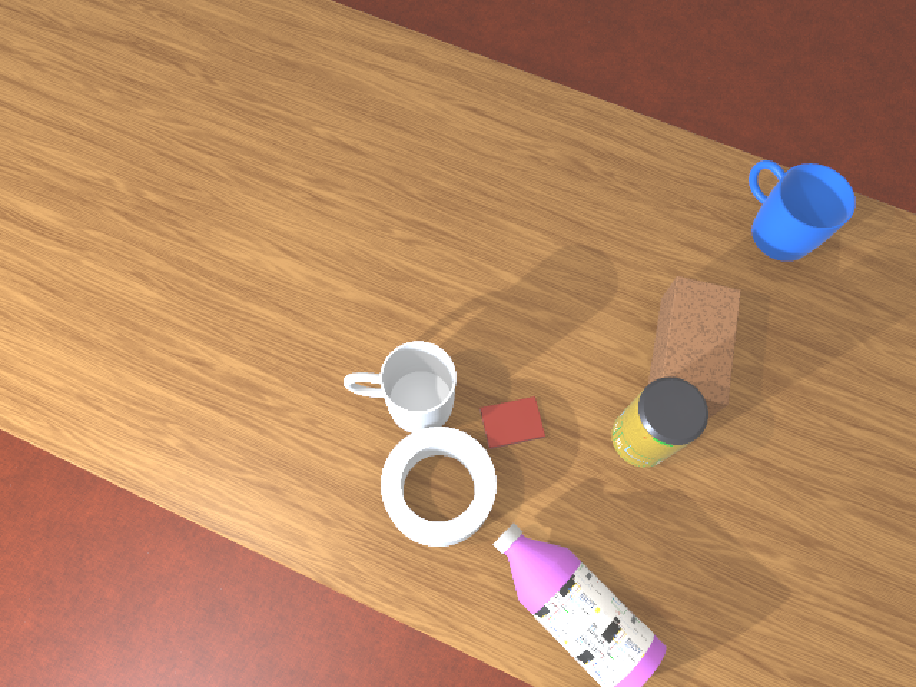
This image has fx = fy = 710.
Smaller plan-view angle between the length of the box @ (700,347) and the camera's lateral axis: 76°
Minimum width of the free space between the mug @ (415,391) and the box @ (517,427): 3.0 centimeters
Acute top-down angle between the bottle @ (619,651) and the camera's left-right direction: 45°
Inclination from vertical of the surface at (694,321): 90°
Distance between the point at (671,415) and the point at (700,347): 12.4 centimeters
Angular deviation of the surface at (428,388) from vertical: 90°
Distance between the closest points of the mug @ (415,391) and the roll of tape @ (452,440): 0.5 centimeters
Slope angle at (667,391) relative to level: 0°
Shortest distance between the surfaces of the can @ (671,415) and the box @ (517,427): 7.3 centimeters
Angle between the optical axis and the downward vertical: 20°
